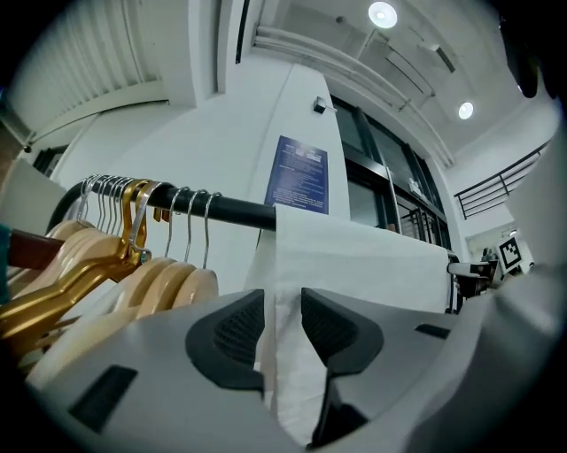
Identify the one closer to the camera: the spot at pixel (331, 123) or the spot at pixel (287, 138).
Answer: the spot at pixel (287, 138)
Identify the one closer to the camera: the spot at pixel (360, 234) or the spot at pixel (391, 120).
Answer: the spot at pixel (360, 234)
Identify the one closer to the camera: the spot at pixel (405, 218) or the rail near (231, 211).
Answer: the rail near (231, 211)
Give me the range from the camera to the spot at pixel (328, 197).
Answer: 0.638 metres
depth from camera for the spot at pixel (243, 107)
Answer: 0.731 metres
Between the rail near (231, 211) and the spot at pixel (331, 123), how far is it?
Answer: 1.205 metres
How far do you reckon the spot at pixel (243, 107) is from the spot at pixel (405, 218)?
Answer: 2.174 metres
